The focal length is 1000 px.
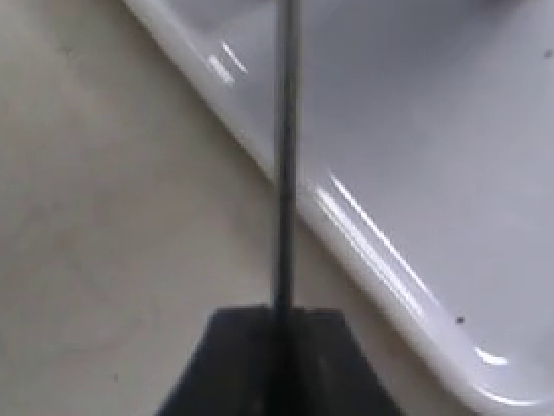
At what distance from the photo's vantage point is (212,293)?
26.9 centimetres

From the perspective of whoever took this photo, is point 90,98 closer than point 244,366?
No

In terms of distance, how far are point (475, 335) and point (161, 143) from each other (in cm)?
10.7

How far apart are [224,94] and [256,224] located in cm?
3.7

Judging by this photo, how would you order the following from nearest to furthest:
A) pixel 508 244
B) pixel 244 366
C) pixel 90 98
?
pixel 244 366 → pixel 90 98 → pixel 508 244

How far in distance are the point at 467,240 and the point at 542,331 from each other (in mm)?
35

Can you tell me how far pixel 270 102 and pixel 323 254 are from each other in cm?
4.5

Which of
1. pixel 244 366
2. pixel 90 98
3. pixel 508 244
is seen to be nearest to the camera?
pixel 244 366

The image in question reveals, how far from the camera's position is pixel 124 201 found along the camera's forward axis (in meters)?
0.265

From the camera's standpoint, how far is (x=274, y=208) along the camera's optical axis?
0.278 m

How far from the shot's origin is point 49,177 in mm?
259

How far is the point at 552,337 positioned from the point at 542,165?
5.3 cm

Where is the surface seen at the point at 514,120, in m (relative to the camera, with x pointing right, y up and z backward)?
(0.074, 0.027, -0.312)

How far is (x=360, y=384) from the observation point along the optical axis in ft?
0.322

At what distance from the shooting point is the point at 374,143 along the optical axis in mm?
293

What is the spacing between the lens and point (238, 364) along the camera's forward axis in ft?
0.331

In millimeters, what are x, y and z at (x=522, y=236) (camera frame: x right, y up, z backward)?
(75, -8, -306)

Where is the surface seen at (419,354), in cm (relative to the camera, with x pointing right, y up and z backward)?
(3.9, -4.0, -28.0)

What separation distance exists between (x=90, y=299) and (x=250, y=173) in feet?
0.183

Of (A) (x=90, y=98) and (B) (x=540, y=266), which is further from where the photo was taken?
(B) (x=540, y=266)

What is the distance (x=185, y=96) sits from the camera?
27.5 centimetres

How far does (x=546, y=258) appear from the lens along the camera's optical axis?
1.011ft
